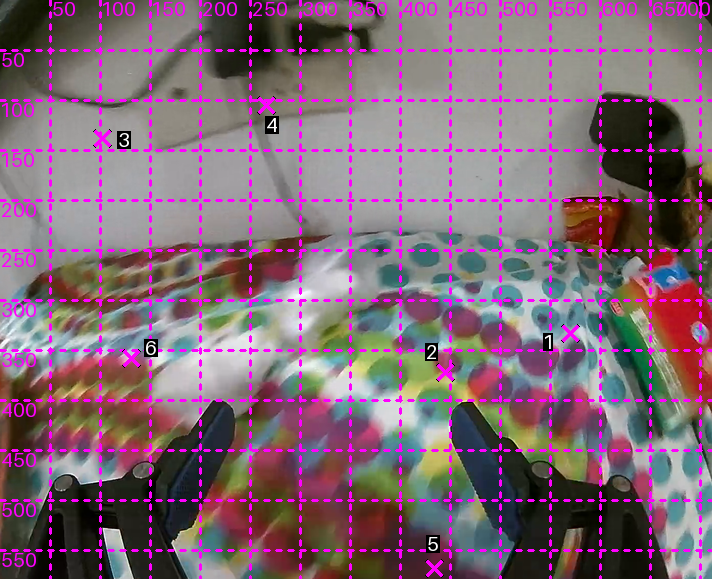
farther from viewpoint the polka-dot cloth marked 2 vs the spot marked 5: the polka-dot cloth marked 2
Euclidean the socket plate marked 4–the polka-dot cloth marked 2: 21.9 cm
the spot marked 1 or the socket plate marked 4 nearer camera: the spot marked 1
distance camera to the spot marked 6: 20.0 cm
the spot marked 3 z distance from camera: 19.9 cm
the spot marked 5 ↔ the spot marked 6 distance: 25.1 cm
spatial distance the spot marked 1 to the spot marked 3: 41.4 cm
